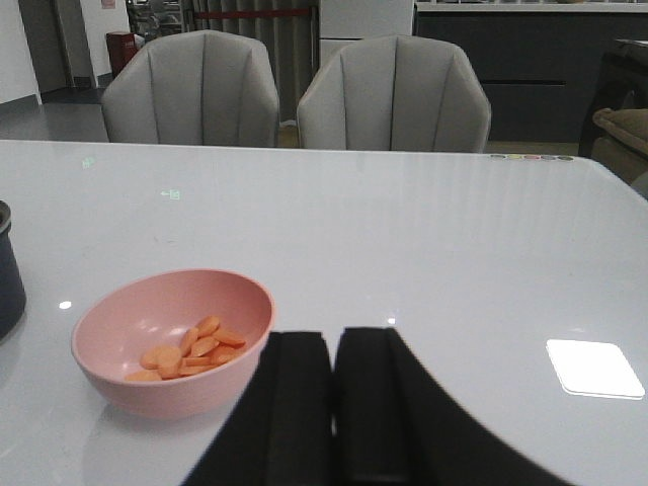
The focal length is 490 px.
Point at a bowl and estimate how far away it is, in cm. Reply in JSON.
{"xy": [149, 313], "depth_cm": 38.7}
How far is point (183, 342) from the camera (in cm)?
38.5
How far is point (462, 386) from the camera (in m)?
0.36
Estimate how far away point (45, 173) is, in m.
0.81
